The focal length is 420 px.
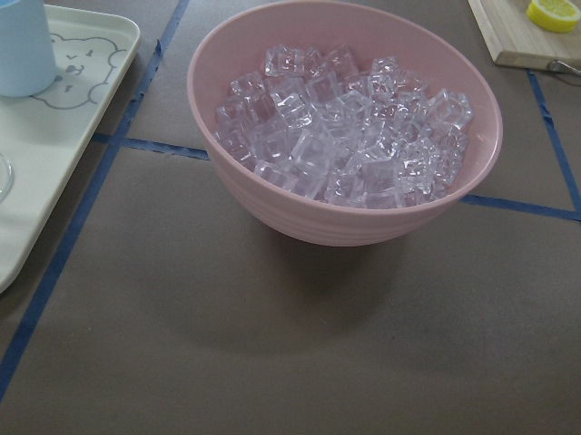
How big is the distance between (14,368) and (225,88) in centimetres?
22.1

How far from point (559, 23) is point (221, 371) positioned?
0.534 meters

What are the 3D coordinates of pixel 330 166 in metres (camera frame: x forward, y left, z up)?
(0.274, -0.026, 0.035)

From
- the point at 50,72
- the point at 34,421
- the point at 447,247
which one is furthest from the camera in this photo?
the point at 50,72

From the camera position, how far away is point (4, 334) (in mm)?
249

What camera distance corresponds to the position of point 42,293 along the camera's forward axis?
26.6cm

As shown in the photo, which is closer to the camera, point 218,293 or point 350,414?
point 350,414

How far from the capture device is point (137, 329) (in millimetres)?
260

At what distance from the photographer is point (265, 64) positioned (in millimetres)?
326

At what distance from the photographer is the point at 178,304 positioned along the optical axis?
0.894 feet

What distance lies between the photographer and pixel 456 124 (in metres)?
0.296

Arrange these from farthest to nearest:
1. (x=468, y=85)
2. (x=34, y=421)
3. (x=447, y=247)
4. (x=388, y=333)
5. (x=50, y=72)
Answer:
(x=50, y=72) → (x=447, y=247) → (x=468, y=85) → (x=388, y=333) → (x=34, y=421)

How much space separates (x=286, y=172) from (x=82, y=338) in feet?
0.522

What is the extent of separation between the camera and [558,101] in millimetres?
447

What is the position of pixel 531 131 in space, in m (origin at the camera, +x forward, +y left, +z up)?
(0.413, -0.236, 0.087)

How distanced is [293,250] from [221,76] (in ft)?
0.438

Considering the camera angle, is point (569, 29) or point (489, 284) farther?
point (569, 29)

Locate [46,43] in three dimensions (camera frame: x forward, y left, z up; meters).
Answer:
(0.340, 0.198, 0.144)

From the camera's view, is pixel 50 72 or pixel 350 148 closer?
pixel 350 148

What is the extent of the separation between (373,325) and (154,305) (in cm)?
14.3

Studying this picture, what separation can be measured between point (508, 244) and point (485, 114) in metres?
0.111

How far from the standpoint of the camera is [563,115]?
43.4 cm

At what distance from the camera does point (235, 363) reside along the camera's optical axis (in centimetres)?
25.5
